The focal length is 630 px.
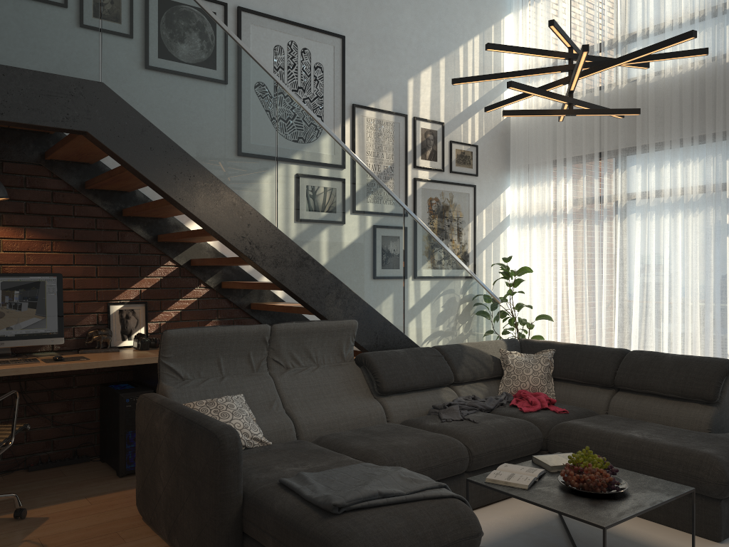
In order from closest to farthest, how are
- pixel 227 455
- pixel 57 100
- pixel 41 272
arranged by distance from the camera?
pixel 227 455 < pixel 57 100 < pixel 41 272

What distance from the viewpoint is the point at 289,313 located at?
5323 mm

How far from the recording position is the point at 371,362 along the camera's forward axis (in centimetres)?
401

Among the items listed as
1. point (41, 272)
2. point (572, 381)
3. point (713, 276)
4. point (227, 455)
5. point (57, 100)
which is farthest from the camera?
point (713, 276)

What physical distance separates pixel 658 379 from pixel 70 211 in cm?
400

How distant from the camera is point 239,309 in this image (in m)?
5.06

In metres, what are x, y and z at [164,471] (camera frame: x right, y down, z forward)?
(-0.94, 0.92, 2.95)

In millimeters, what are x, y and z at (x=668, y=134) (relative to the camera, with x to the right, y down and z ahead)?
(2676, -1220, 5564)

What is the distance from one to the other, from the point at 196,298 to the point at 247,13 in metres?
2.32

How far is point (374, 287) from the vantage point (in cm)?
442

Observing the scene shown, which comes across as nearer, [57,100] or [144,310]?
[57,100]

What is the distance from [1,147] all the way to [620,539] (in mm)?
4230

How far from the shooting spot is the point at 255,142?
3854mm

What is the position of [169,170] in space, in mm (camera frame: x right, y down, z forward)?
(-1078, -568, 3484)

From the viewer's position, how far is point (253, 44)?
16.8 feet

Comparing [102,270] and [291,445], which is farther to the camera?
[102,270]

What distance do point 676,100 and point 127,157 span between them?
461cm

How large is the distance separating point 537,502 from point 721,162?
12.8 ft

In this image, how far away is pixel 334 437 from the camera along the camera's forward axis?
3.38m

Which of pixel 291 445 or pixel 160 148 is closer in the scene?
pixel 291 445

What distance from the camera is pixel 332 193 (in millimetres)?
4199

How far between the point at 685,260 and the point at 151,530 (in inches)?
183

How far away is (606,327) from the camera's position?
19.8 feet
